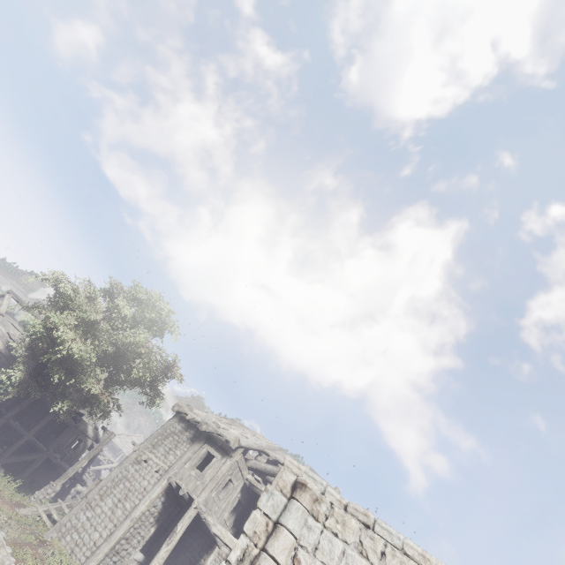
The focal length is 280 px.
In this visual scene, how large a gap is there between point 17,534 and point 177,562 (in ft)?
27.8

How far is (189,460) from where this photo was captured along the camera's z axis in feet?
51.0

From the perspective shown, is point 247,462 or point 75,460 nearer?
point 247,462

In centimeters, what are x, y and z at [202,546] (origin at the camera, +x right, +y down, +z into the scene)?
(-451, 1487, 1595)

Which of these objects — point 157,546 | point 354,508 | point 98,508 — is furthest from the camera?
point 157,546

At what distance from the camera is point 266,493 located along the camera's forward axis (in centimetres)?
786

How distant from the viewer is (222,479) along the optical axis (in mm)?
14875

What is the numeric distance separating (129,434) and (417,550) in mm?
69500

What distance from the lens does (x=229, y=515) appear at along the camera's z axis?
54.2ft

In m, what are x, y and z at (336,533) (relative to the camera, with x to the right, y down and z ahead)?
(1.37, 6.36, 7.15)

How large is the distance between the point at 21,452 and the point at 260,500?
2403cm

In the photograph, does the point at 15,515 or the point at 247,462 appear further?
the point at 247,462

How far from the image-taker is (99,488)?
47.3ft

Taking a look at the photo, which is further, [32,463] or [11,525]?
[32,463]

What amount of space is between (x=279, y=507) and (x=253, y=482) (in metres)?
10.5

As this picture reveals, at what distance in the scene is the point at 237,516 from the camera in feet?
55.0

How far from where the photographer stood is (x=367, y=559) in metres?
6.76

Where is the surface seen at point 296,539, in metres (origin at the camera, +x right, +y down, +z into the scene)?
(0.34, 6.41, 7.03)

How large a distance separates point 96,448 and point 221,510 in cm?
904

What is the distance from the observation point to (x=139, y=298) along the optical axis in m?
21.2

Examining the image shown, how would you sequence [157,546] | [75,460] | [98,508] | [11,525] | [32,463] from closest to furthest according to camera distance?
[11,525] → [98,508] → [157,546] → [32,463] → [75,460]

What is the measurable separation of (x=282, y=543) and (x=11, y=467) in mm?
27581

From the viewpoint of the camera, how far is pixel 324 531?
23.6 feet
